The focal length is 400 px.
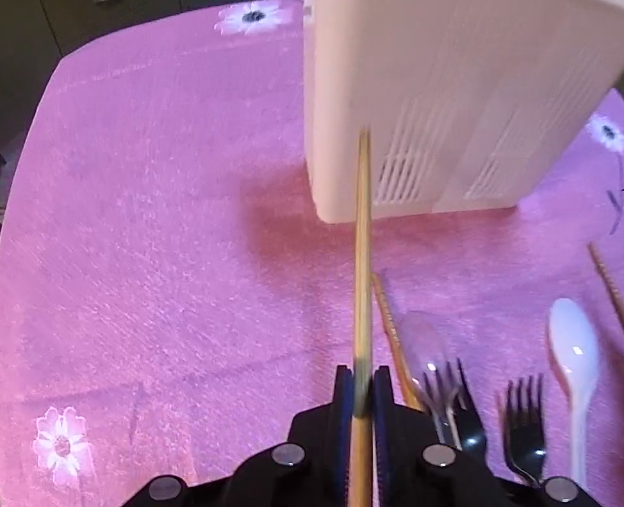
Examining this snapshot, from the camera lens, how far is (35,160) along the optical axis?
0.25 m

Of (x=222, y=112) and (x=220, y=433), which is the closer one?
(x=220, y=433)

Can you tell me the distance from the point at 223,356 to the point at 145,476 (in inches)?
2.95

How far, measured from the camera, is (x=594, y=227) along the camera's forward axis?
227mm

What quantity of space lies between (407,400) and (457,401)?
0.084 feet

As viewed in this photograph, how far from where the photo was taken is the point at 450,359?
18.6 centimetres

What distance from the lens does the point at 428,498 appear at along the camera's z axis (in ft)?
0.22

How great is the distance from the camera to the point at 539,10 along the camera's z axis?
0.10 m

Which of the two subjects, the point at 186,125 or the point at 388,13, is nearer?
the point at 388,13

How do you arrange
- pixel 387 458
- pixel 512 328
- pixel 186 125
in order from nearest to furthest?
pixel 387 458, pixel 512 328, pixel 186 125

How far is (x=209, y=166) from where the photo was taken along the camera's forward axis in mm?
240

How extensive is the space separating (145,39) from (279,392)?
34.1 cm

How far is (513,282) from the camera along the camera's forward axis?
0.677ft

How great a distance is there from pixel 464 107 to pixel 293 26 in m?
0.25

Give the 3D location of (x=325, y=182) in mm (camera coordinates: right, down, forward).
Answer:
(6, -34, 185)

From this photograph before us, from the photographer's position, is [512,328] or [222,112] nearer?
[512,328]

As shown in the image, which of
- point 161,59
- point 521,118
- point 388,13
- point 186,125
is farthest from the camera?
point 161,59

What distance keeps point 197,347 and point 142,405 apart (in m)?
0.04

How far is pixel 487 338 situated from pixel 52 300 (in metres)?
0.25

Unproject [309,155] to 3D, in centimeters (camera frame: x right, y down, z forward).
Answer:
(-0.2, -5.1, 20.2)

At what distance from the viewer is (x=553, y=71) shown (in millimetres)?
121

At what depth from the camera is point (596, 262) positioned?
214 millimetres

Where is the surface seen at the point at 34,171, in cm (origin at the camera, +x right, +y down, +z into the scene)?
(-21.6, -6.7, 24.4)
